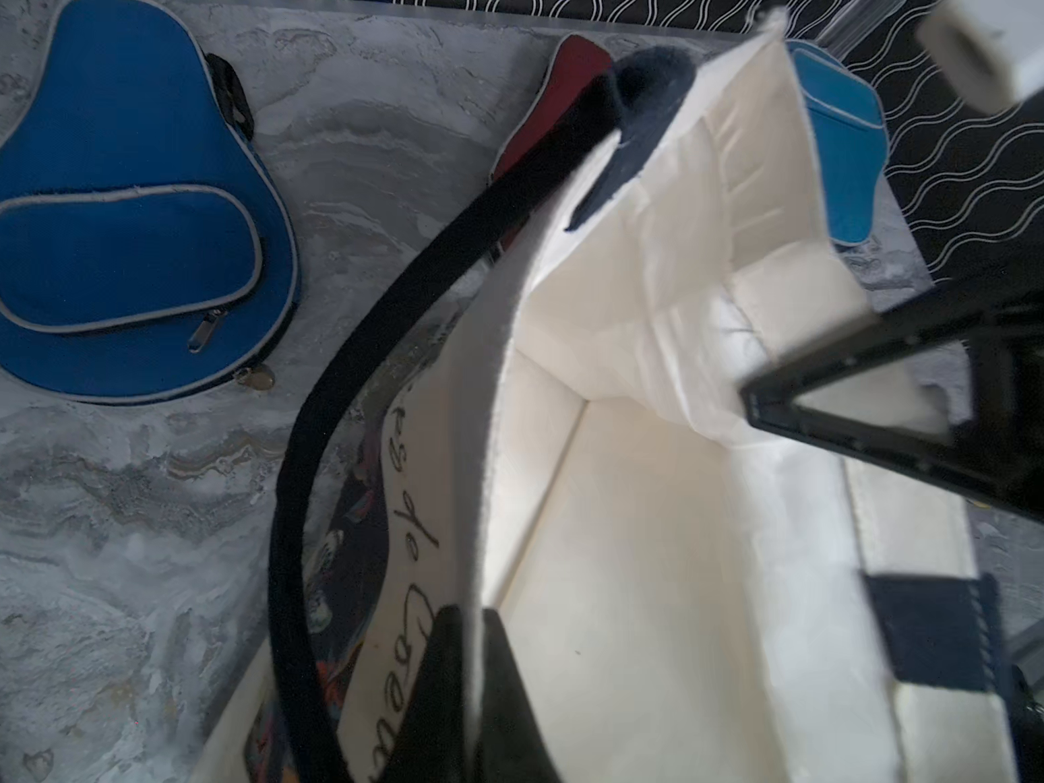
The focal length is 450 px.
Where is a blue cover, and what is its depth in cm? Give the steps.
Pixel: (121, 251)
Endpoints: (51, 391), (212, 91)
Span in pixels = √((212 - 51)² + (391 - 91)²) = 340 px
True span ≈ 22.8 cm
Depth = focal length × true span / span in pixels = 450 × 22.8 / 340 = 30.2 cm
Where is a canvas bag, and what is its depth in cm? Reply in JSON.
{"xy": [809, 658], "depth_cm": 18.0}
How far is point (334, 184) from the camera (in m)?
0.38
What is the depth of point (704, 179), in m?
0.16
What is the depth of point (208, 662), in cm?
27.8
